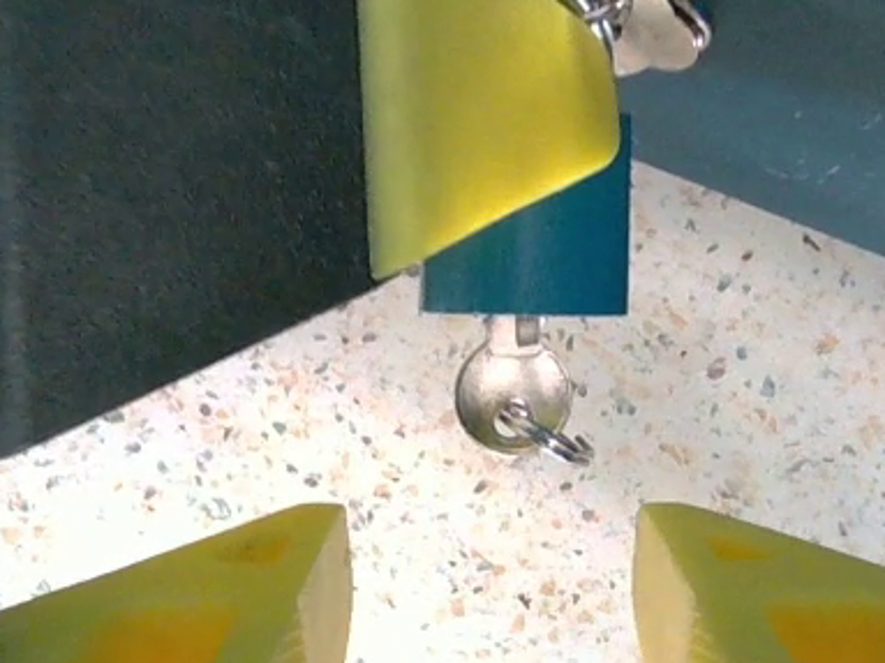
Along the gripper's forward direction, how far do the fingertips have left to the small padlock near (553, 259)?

I'd say 22mm.

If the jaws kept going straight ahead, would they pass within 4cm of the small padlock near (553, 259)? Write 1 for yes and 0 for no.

1

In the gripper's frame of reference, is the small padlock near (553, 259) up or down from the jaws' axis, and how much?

The gripper should go 22mm up.

